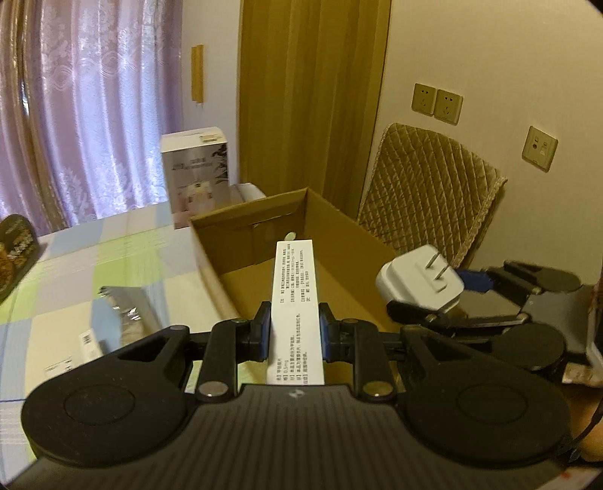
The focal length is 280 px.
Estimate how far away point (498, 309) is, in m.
0.667
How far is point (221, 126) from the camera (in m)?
0.776
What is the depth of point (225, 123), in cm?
73.8
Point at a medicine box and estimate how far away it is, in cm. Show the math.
Location: (296, 302)
Edge pixels: (271, 311), (319, 311)
Size in pixels = 319 - 271 = 48 px
Physical size ≈ 2.2 cm
Depth = focal length × physical size / size in pixels = 280 × 2.2 / 48 = 12.8 cm
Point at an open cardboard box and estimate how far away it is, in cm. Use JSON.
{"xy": [331, 271], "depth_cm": 49.7}
